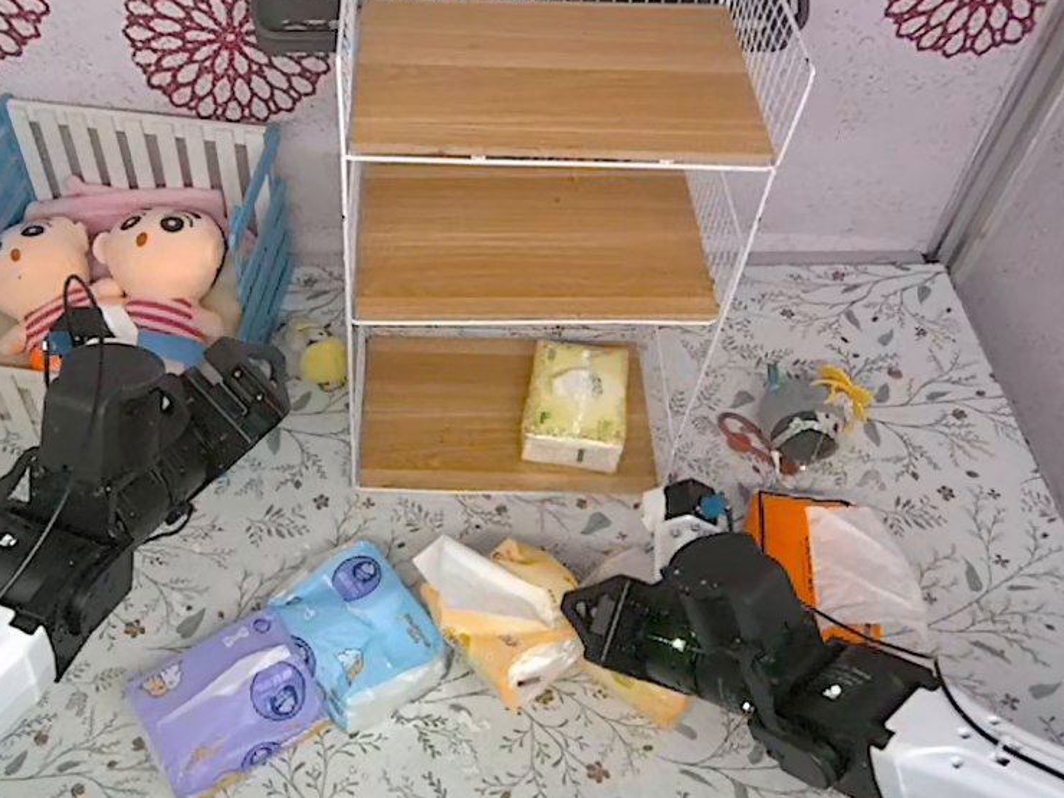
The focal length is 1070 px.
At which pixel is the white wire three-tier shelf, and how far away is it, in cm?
(560, 134), 74.0 cm
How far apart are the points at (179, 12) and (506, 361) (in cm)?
47.8
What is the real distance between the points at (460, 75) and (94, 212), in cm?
51.8
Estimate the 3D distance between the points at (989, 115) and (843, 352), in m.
0.297
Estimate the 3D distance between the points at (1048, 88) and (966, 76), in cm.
7.6
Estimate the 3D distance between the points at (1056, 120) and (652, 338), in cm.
45.9
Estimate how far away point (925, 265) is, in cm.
124.5
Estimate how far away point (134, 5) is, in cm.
103.9
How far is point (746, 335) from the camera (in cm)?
117.7
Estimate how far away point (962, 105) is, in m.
1.134
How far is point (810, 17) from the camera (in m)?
0.919
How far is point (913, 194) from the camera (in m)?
1.211
